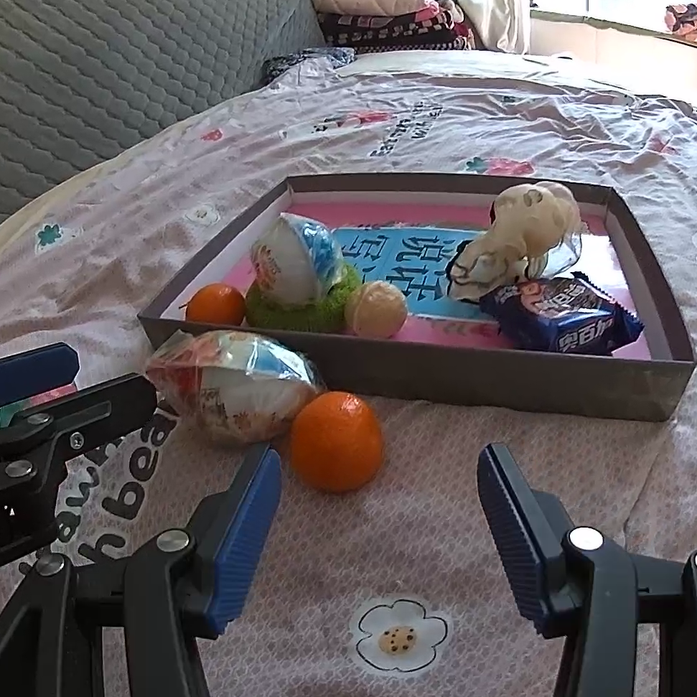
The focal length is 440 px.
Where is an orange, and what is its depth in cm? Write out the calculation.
Position in the image: (337, 438)
Edges: (335, 392), (335, 492)
Apparent size = 492 − 392 = 100 px
Physical size ≈ 4.0 cm
Depth = focal length × physical size ÷ apparent size = 440 × 4.0 ÷ 100 = 17.6 cm
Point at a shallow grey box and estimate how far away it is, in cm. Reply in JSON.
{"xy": [596, 387], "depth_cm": 18.2}
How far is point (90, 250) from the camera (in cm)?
37.7
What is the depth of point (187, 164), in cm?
52.9
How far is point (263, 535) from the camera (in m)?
0.097
